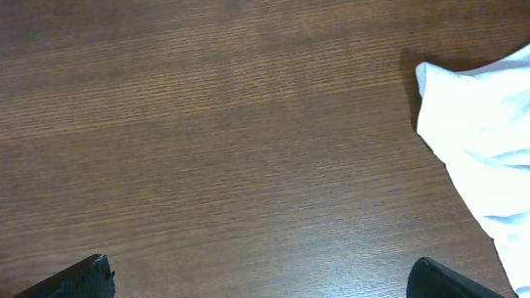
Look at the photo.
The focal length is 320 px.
What's the distance from the claw tips to the white garment at (507, 128)? Tell me briefly.
From the fingertips, the distance to the white garment at (507, 128) comes to 28.8 cm.

